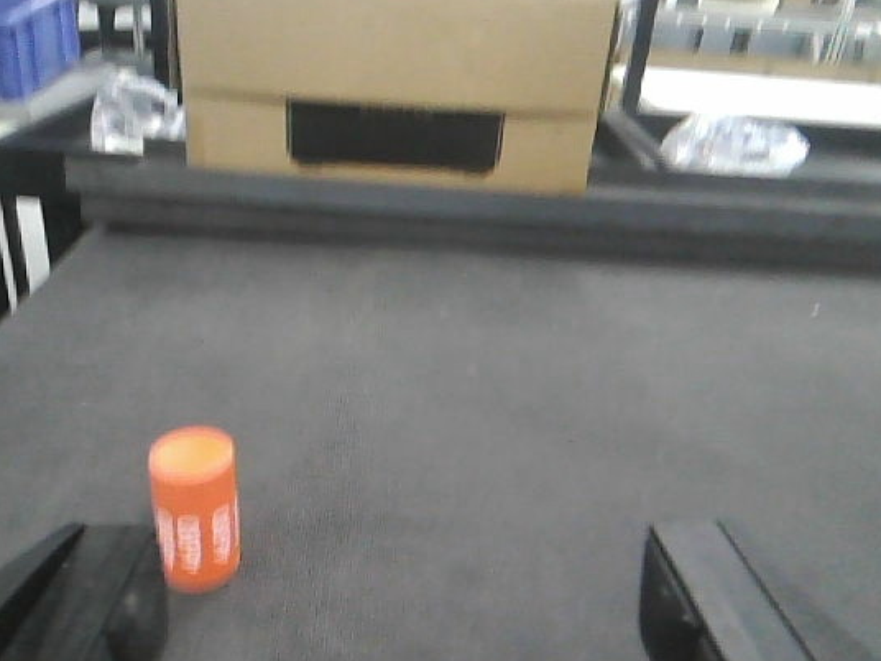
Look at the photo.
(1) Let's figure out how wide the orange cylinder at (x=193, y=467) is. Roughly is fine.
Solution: About 0.04 meters.
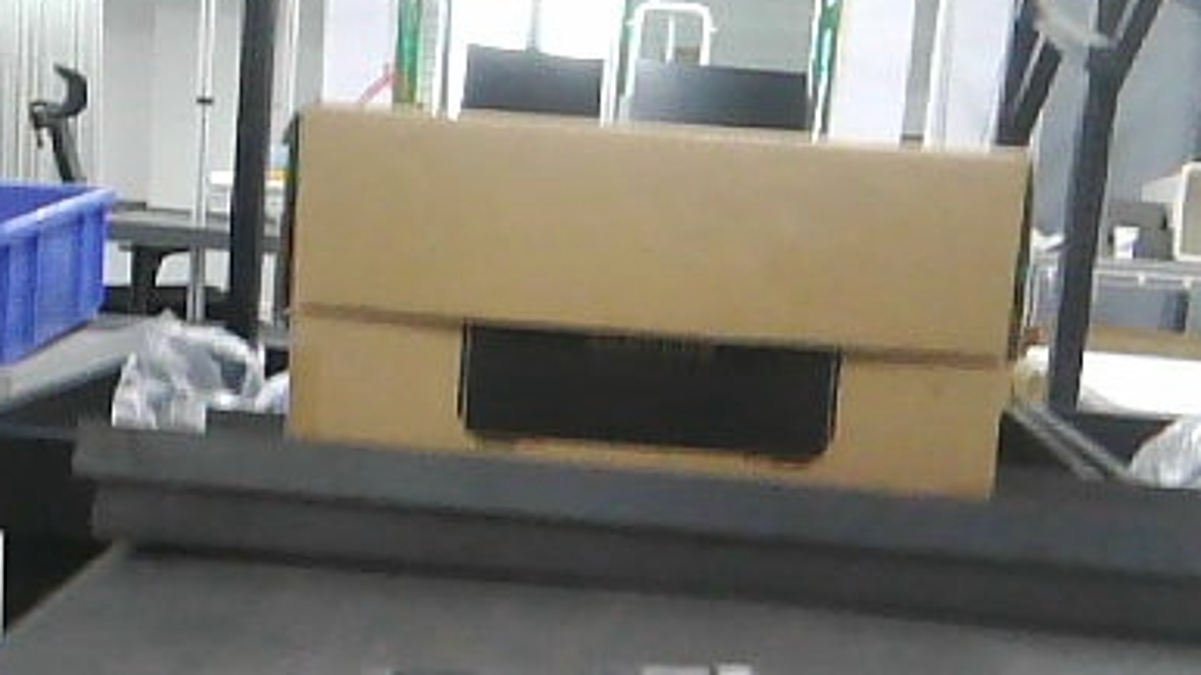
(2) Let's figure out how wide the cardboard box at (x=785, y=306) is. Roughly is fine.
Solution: About 0.21 meters.
